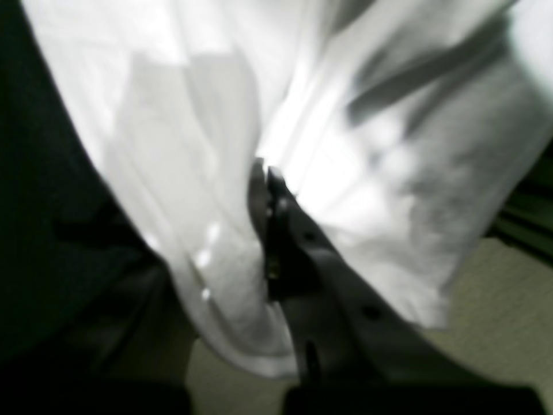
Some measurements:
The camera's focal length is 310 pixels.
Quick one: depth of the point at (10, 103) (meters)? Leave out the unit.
0.161

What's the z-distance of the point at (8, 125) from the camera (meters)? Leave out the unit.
0.164

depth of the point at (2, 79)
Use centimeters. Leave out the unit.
15.7

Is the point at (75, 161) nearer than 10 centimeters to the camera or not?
No.

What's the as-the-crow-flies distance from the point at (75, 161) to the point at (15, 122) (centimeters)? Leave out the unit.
3.7

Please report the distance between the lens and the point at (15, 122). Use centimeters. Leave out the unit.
16.4

